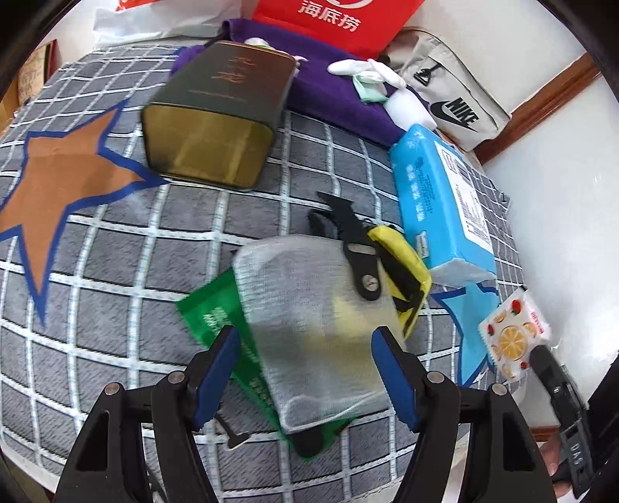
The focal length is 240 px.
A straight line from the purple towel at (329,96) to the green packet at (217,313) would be 8.4 inches long.
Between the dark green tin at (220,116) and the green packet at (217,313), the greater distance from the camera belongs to the green packet.
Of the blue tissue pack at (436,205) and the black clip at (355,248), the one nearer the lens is the black clip.
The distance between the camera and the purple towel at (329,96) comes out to 7.3 inches.
